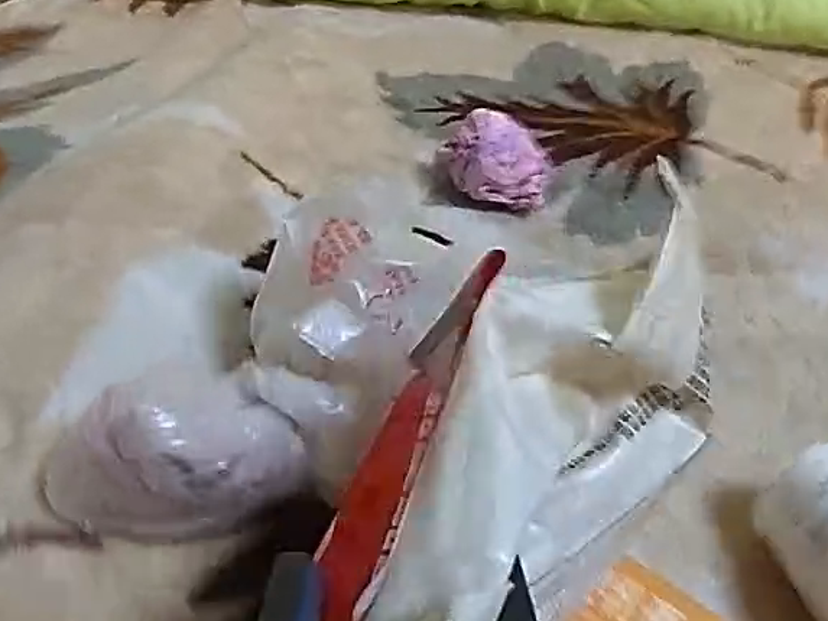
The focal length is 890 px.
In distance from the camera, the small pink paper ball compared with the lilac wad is farther.
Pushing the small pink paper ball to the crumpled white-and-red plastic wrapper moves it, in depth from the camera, closer
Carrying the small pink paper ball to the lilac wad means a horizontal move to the left in the frame.
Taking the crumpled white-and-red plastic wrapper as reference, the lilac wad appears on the left side in the photo.
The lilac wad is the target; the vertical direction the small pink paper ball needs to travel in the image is down.
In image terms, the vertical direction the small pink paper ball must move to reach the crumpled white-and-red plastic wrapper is down.
